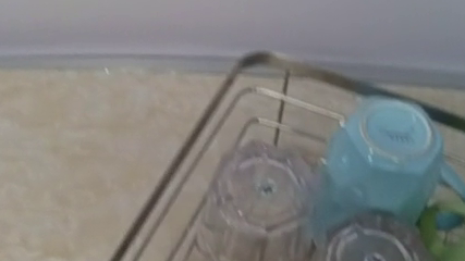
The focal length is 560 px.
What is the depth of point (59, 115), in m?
0.530
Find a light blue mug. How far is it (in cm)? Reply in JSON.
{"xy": [384, 164], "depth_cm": 31.5}
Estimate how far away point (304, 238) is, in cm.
32.8
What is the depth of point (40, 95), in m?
0.548
